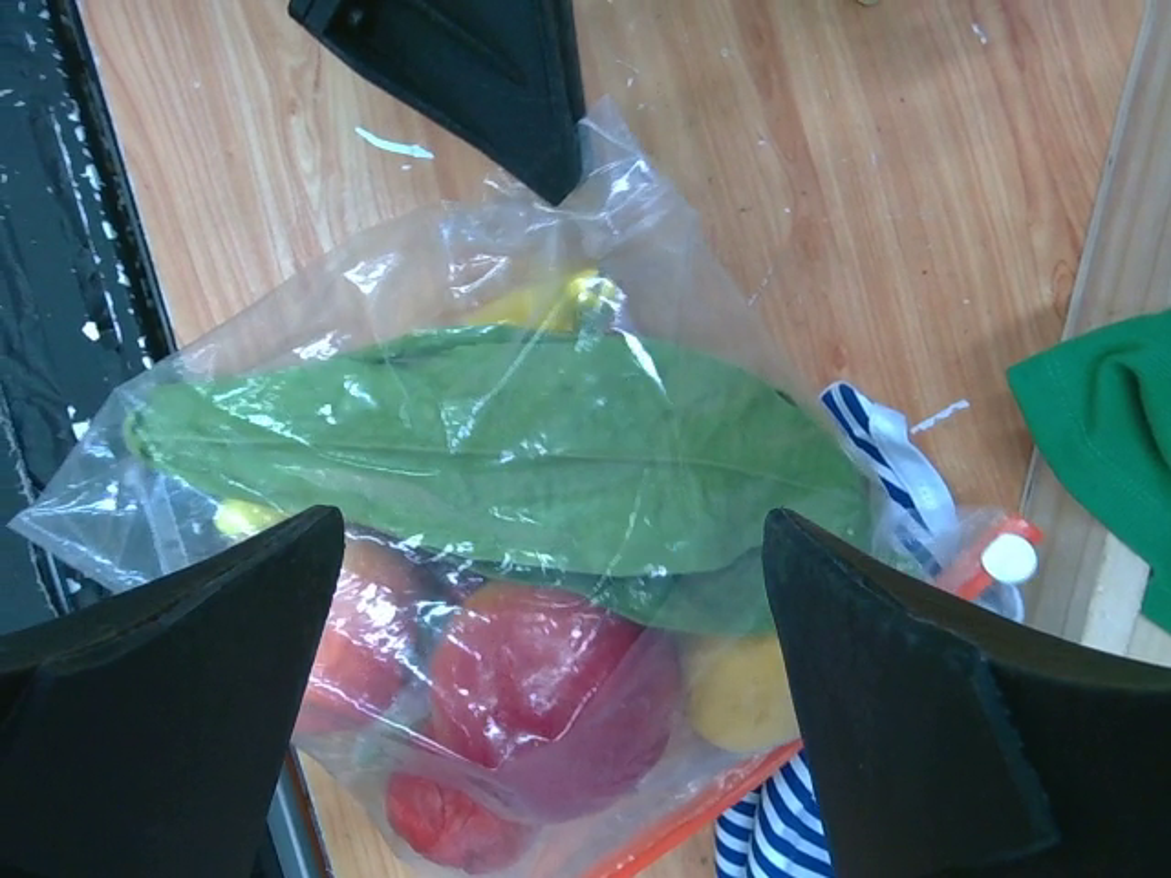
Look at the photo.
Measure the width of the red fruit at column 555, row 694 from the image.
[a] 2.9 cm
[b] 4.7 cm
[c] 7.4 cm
[c]
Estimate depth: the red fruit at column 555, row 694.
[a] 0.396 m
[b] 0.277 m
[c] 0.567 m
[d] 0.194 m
[d]
